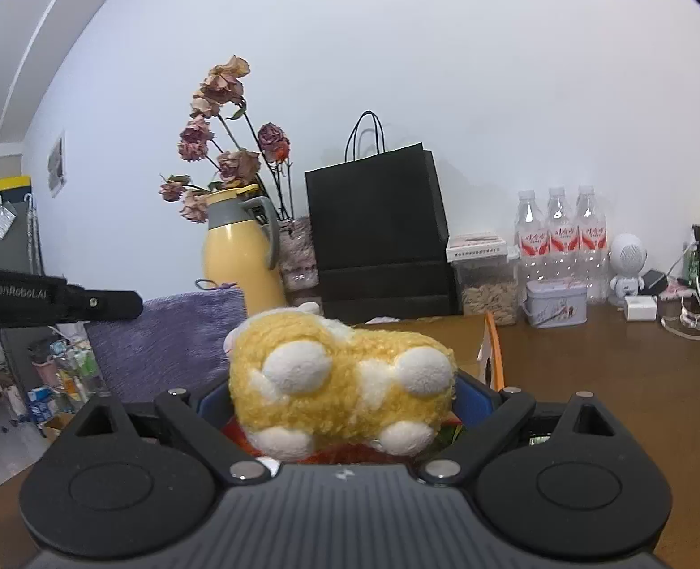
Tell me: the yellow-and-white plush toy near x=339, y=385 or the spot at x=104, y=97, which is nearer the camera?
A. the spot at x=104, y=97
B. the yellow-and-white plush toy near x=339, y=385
B. the yellow-and-white plush toy near x=339, y=385
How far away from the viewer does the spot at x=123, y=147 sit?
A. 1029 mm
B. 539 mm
A. 1029 mm
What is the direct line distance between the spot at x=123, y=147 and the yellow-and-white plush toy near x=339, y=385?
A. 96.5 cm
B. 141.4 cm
B. 141.4 cm
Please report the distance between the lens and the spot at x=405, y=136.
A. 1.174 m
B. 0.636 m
B. 0.636 m
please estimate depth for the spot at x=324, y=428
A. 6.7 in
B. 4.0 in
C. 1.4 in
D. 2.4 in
B. 4.0 in
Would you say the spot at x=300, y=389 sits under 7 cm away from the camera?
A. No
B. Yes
A. No
